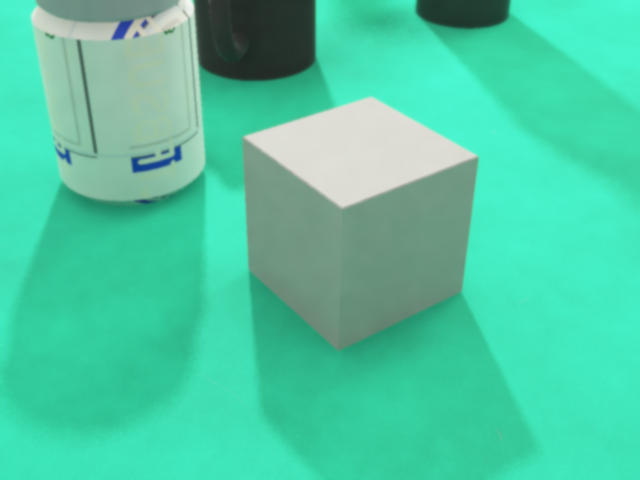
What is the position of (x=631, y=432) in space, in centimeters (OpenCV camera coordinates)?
(9.3, 5.8, 26.0)

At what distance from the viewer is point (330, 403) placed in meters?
0.27

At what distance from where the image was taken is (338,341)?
0.29m

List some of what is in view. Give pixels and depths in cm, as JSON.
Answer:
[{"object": "cube", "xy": [357, 217], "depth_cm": 26.3}]

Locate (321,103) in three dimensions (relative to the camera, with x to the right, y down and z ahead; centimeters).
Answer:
(0.1, -7.0, 44.7)

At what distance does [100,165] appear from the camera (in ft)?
1.14

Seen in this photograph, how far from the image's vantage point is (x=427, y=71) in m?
0.48

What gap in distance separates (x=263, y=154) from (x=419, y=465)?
0.363 feet

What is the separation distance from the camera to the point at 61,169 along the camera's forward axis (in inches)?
14.29

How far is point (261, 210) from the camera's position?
0.987ft

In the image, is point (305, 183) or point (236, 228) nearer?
point (305, 183)

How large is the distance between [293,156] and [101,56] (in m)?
0.09

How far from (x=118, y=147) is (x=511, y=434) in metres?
0.18

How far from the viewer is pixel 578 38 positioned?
1.723ft

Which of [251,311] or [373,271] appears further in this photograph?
[251,311]

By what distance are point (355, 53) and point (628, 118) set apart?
157mm

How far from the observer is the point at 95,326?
0.980ft

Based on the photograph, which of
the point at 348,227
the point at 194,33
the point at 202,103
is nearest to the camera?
the point at 348,227
